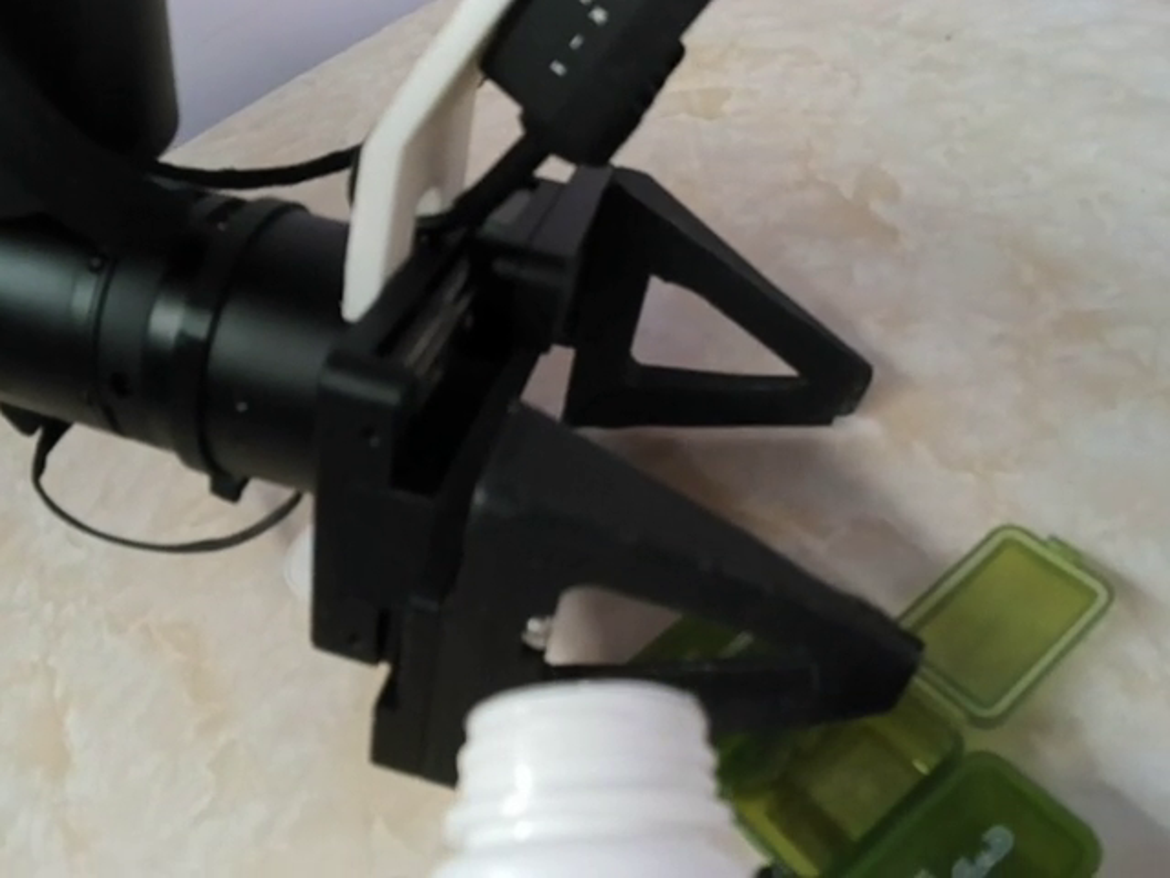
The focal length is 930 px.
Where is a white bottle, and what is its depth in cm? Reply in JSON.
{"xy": [587, 778], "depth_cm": 8.1}
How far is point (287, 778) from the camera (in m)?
0.214
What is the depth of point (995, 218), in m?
0.275
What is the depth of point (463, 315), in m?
0.165
